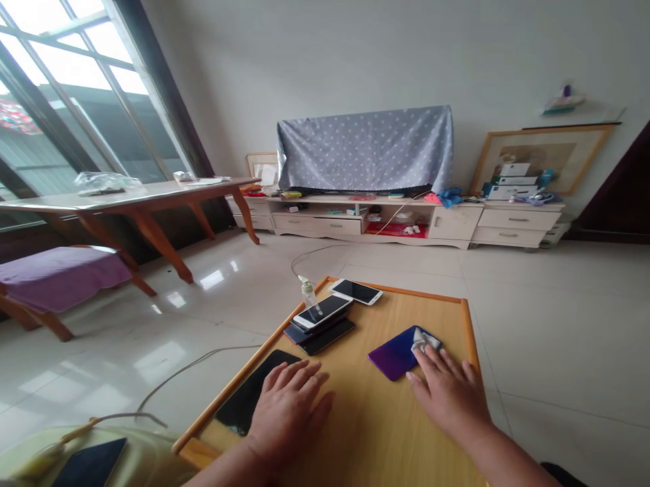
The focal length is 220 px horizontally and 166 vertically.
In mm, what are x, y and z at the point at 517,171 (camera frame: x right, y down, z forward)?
(1350, -672, 1429)

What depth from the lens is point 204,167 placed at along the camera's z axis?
8.026 feet

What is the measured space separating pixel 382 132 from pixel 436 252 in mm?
1301

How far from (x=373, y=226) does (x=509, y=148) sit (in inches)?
50.96

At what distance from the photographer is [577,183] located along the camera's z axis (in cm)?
150.6

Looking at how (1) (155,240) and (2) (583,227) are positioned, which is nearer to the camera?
(1) (155,240)

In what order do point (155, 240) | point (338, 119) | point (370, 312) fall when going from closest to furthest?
point (370, 312) < point (155, 240) < point (338, 119)

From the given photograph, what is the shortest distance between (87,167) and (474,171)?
3024 mm

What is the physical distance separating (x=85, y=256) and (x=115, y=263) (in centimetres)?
13.8

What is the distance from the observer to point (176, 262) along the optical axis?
1585 millimetres

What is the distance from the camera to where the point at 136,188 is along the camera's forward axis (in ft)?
5.874

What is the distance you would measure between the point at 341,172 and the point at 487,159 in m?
1.166

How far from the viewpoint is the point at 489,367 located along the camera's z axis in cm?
78.2

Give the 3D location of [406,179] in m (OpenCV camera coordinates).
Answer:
(0.662, -0.682, 1.704)

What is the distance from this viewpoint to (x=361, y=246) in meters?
1.784

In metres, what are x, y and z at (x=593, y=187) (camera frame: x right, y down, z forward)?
(2.092, -0.578, 1.531)

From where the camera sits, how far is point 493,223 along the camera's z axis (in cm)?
158.3

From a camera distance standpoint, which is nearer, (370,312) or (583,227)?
(370,312)

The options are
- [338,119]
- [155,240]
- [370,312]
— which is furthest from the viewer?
[338,119]

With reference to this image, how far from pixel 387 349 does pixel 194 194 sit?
4.764ft

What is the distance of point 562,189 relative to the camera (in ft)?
5.013

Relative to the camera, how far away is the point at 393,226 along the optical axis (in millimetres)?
2033
